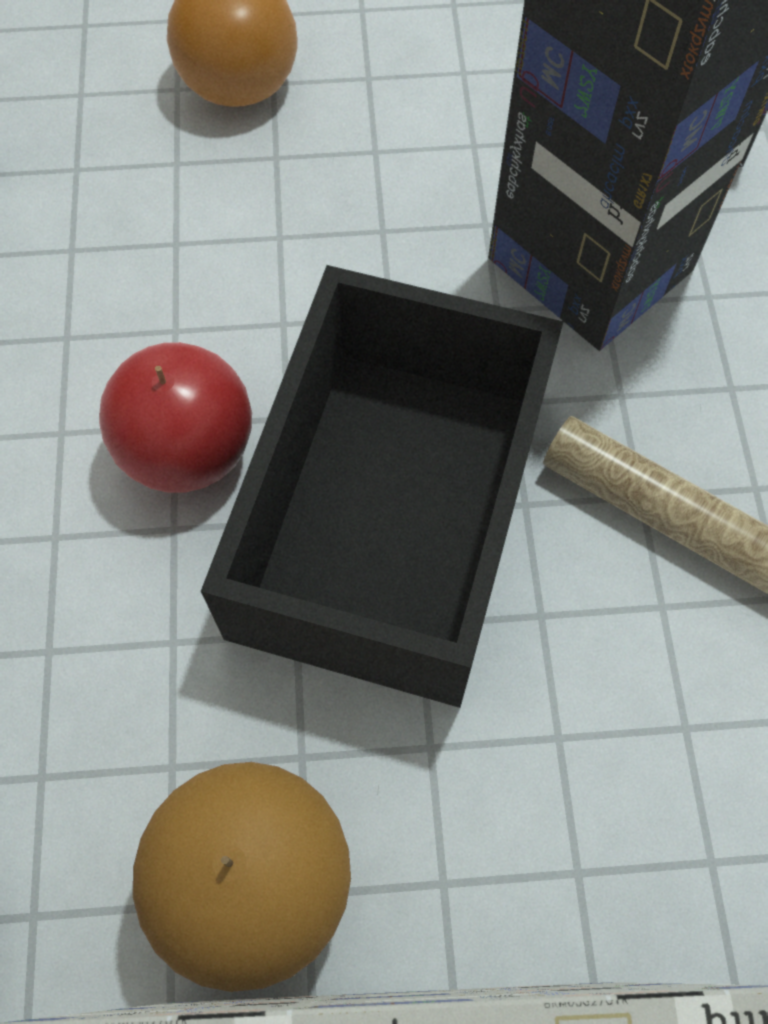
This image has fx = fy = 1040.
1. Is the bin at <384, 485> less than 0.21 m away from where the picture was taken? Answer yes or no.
no
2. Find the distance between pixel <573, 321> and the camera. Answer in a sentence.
Pixel <573, 321> sits 0.498 m from the camera.
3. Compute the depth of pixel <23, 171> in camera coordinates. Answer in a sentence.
The z-distance from the camera to pixel <23, 171> is 0.544 m.
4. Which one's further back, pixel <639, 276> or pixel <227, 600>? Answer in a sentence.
Looking at pixel <639, 276> and pixel <227, 600>, the one further back is pixel <639, 276>.
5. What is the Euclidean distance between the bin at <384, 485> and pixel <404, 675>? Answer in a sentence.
Measured point to point, the bin at <384, 485> and pixel <404, 675> are 0.096 m apart.
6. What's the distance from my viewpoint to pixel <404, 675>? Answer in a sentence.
Measured from the camera, pixel <404, 675> is 0.408 m away.
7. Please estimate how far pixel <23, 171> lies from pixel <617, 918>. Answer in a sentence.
The distance of pixel <23, 171> from pixel <617, 918> is about 0.457 m.
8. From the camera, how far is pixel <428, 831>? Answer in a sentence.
From the look of it, pixel <428, 831> is 0.409 m from the camera.
